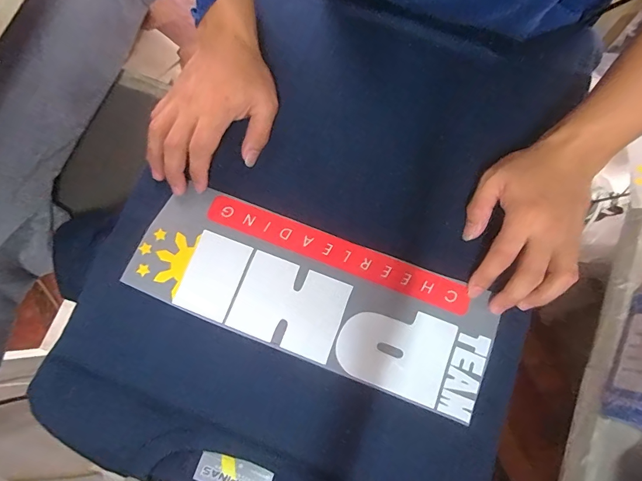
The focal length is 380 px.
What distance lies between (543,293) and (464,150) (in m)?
0.158

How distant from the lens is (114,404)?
0.345 m

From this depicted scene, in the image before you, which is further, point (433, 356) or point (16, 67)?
point (16, 67)

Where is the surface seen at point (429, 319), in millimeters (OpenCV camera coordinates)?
(100, 73, 348)

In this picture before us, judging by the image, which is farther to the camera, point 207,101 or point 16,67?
point 16,67

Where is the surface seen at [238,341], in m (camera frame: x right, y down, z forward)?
(-0.077, 0.094, 0.352)

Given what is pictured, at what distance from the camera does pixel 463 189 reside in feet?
1.267

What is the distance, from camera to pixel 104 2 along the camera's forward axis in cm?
44.9

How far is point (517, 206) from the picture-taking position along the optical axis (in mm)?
331

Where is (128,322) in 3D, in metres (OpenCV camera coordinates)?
(-0.181, 0.077, 0.356)

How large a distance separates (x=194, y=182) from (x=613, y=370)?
533mm

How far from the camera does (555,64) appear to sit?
1.351 feet

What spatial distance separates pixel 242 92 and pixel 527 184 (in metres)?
0.270

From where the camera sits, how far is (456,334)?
345mm

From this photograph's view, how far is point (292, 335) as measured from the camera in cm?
34.7

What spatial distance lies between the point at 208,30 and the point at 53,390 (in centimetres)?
36.4

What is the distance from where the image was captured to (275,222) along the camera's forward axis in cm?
37.0

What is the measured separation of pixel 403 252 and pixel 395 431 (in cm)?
16.6

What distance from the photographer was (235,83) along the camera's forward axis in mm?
349

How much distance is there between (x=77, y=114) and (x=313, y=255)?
1.159 ft
